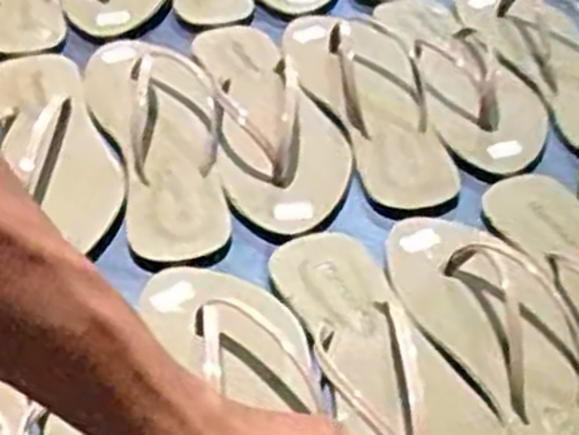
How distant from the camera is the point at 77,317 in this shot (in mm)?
332

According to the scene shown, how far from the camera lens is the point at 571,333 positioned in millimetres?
524

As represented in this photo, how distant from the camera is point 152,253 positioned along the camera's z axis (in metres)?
0.578

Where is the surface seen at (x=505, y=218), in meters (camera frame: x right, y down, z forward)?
(0.146, 0.001, 0.598)

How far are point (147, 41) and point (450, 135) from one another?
0.259 m

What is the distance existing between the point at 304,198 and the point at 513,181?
0.147 meters

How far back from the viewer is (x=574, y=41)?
760 millimetres

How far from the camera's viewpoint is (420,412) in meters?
0.495

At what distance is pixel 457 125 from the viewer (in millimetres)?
674

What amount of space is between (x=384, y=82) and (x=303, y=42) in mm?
91

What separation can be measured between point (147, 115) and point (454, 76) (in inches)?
9.17

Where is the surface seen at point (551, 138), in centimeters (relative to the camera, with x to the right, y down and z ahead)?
(19.5, -5.9, 66.1)

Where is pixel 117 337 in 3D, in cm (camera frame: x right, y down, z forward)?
(-6.3, 4.5, 33.7)

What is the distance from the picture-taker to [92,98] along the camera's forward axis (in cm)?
69.8

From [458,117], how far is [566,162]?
8.8cm

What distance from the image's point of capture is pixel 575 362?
511 millimetres

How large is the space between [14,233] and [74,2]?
1.728ft

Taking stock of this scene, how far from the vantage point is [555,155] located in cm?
65.2
